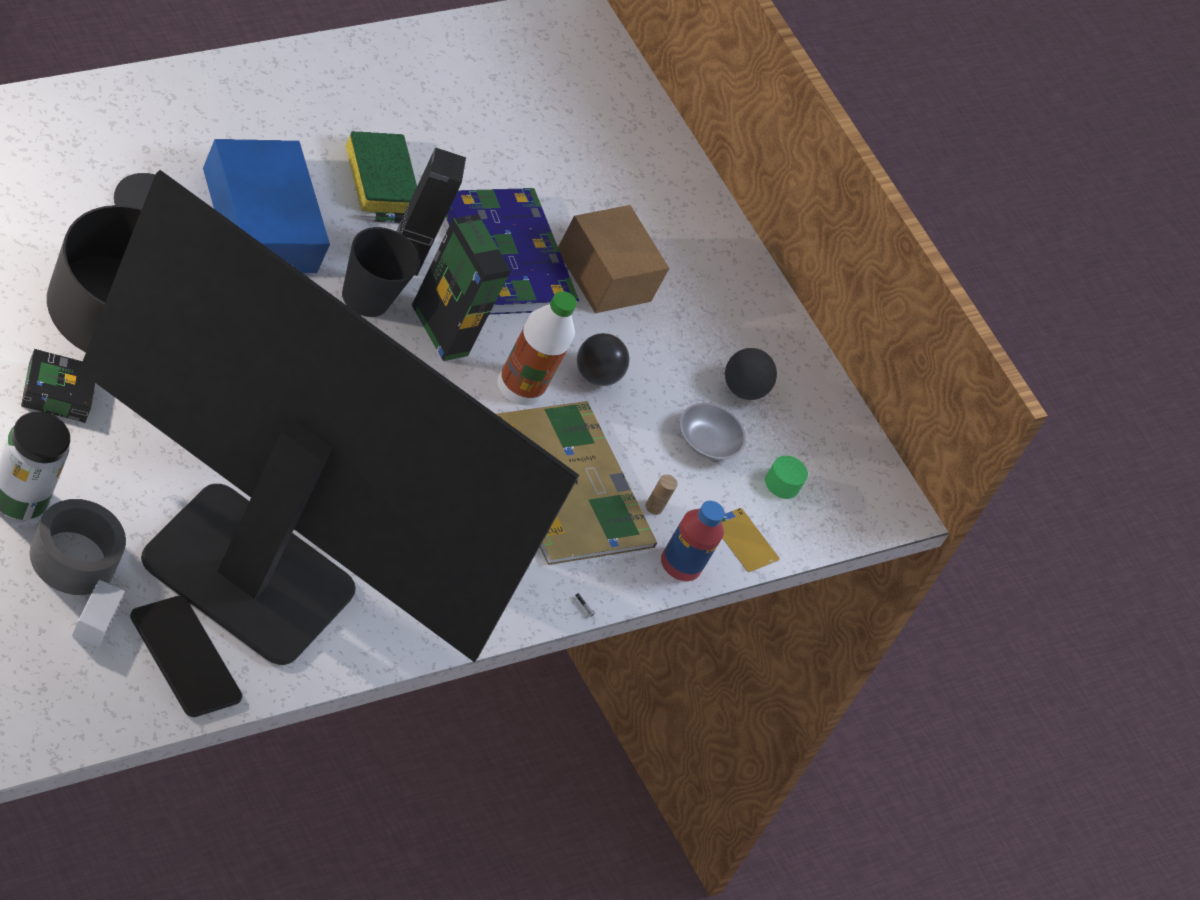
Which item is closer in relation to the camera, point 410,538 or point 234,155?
point 410,538

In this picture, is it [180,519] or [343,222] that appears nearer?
[180,519]

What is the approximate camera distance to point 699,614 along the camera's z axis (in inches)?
222.60

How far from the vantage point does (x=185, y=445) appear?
463.8 centimetres

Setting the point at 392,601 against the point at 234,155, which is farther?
the point at 234,155

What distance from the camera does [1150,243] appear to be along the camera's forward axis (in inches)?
273.90

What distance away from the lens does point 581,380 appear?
508.9cm

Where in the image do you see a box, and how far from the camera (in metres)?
(269, 197), 5.018 metres

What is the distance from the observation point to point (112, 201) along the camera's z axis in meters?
5.004

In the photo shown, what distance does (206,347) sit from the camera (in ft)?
14.840

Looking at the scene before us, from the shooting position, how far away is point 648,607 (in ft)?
16.069

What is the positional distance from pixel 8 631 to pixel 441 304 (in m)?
0.757

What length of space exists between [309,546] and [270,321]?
0.409 metres

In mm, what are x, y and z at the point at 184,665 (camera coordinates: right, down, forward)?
(-473, 245, 4598)

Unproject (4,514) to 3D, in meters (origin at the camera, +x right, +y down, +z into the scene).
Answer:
(-0.684, 0.074, 4.644)

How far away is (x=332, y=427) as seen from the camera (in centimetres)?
449.1

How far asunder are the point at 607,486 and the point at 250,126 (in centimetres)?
67.2

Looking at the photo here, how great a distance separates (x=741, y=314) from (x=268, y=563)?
2.925 ft
